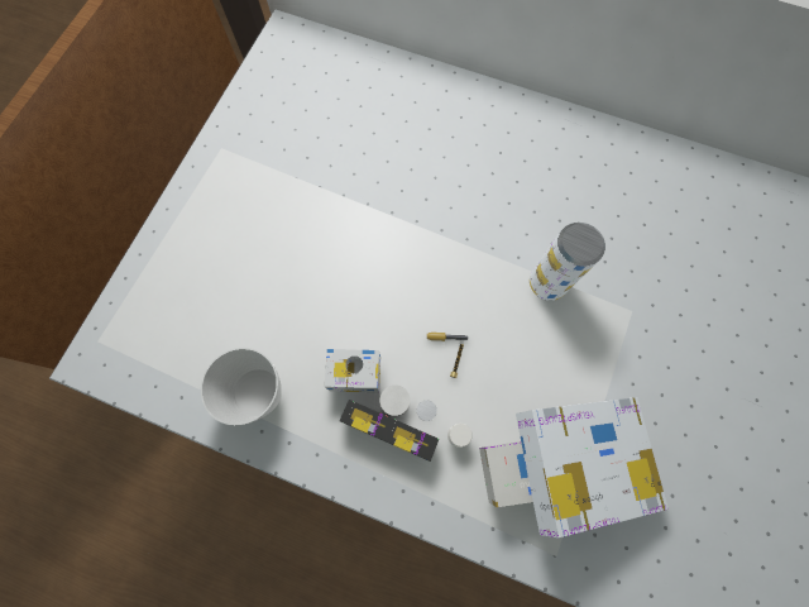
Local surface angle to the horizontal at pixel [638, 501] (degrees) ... 22
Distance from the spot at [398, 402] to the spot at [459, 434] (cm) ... 8
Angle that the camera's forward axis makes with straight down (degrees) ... 17
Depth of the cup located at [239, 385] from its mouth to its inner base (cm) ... 7
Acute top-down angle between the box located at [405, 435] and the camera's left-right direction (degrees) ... 23
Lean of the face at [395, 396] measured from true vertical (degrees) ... 90
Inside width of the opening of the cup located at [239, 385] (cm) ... 8
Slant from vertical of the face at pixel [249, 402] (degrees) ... 90
